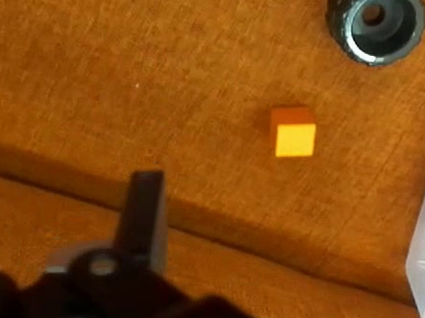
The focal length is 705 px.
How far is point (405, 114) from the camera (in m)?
0.507
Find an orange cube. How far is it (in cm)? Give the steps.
Location: (294, 138)
Edges: (293, 106), (293, 158)
Apparent span = 158 - 106 = 52 px
Actual span ~ 3.6 cm
Distance = focal length * actual span / apparent span = 705 * 3.6 / 52 = 48.8 cm
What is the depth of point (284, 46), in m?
0.476
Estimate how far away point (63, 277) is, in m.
0.118
